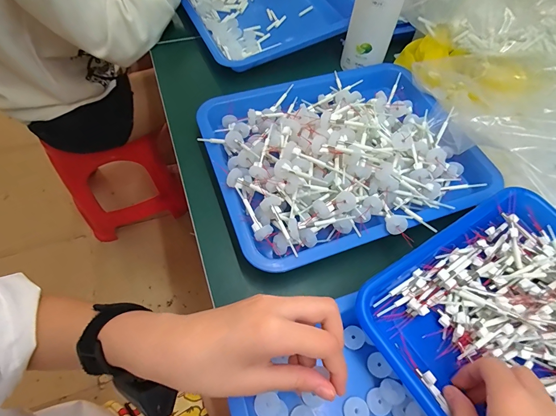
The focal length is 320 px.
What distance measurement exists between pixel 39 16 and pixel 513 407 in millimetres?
714

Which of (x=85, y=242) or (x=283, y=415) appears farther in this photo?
(x=85, y=242)

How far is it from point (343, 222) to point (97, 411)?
426 mm

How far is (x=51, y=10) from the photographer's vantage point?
47.4 centimetres

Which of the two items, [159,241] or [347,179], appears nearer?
[347,179]

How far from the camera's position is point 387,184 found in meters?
0.350

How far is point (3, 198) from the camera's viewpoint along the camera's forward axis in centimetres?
125.9

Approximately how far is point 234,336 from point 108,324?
0.118 m

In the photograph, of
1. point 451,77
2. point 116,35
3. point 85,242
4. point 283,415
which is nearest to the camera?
point 283,415

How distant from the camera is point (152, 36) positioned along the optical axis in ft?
1.746

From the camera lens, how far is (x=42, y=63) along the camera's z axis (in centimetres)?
59.9

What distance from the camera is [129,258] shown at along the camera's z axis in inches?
48.57

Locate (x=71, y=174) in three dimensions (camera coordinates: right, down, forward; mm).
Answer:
(-607, -99, 935)

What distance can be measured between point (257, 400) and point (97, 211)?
99.0cm

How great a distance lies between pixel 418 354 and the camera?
0.275 m

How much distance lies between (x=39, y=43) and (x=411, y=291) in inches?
27.53

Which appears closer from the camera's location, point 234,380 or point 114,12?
point 234,380

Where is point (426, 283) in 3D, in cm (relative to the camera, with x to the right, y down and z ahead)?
(14.0, 7.1, 30.0)

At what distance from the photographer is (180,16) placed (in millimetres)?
577

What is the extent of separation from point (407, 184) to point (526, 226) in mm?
131

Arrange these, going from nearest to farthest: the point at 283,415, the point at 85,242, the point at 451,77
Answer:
1. the point at 283,415
2. the point at 451,77
3. the point at 85,242

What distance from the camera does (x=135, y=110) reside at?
77.7 cm

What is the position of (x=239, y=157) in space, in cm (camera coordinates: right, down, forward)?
(-4.6, -6.2, 38.5)
